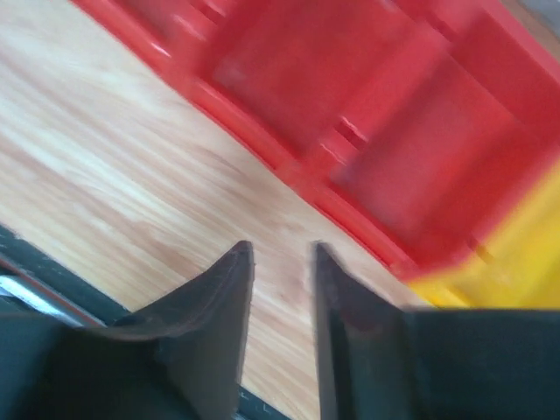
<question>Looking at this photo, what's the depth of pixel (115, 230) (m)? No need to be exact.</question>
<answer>about 0.34m</answer>
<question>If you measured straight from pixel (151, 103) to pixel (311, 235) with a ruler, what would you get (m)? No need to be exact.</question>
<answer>about 0.18m</answer>
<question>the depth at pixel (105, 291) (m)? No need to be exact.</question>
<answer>about 0.35m</answer>
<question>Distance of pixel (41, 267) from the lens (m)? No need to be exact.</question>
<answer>about 0.36m</answer>
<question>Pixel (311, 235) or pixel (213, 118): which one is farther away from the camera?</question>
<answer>pixel (311, 235)</answer>
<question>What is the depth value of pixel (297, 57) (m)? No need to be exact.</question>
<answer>about 0.31m</answer>
